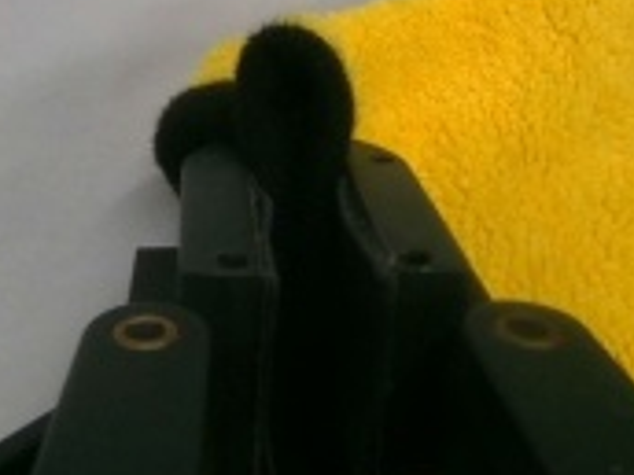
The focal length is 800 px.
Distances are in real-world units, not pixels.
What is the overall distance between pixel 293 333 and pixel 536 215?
0.142 ft

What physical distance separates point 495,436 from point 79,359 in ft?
0.111

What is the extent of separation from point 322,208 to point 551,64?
54mm

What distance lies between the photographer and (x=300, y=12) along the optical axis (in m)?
0.142

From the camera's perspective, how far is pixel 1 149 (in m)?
0.114

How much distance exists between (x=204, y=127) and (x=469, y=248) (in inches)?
1.54

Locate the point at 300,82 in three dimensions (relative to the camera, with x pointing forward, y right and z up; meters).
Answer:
(0.088, -0.002, 0.017)

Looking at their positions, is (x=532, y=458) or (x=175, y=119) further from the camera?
(x=175, y=119)

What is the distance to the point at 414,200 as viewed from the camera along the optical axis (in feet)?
0.286

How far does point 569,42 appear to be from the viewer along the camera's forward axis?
12.7 cm

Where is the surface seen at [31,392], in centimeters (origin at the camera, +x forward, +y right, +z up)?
(10.5, -3.8, -2.1)

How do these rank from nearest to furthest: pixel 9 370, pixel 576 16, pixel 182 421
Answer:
pixel 182 421
pixel 9 370
pixel 576 16

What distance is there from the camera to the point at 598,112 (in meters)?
0.127

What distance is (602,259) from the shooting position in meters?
0.116

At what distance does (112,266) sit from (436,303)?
5.6cm

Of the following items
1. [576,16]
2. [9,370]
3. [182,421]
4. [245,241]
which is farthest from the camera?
[576,16]

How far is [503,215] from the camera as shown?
11.4 centimetres

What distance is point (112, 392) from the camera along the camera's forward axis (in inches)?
2.44

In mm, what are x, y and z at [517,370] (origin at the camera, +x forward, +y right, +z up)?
(69, 16, -10)

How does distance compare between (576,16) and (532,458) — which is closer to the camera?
(532,458)

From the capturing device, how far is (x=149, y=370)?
0.065 m

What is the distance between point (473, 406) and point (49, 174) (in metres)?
0.073

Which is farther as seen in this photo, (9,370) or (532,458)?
(9,370)
